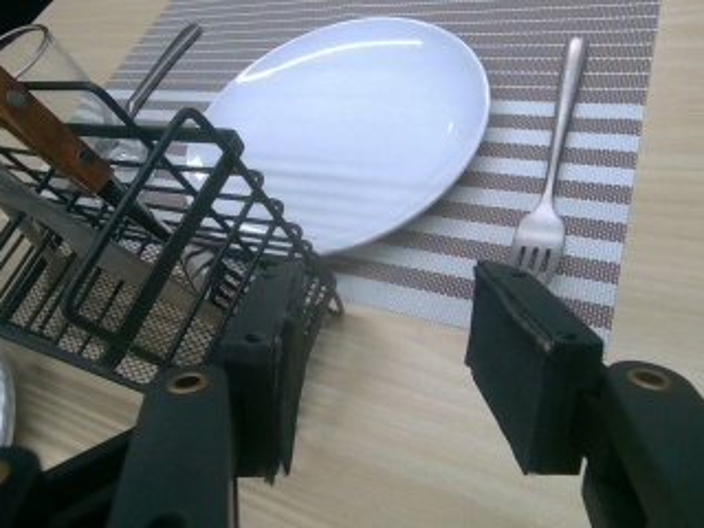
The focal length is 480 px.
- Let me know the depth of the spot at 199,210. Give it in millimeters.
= 138
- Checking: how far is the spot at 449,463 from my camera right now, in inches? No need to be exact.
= 8
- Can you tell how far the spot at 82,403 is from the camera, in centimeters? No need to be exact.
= 27
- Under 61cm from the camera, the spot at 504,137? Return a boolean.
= true
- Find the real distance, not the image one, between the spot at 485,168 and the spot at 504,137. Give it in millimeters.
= 25
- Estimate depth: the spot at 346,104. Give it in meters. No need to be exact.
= 0.33
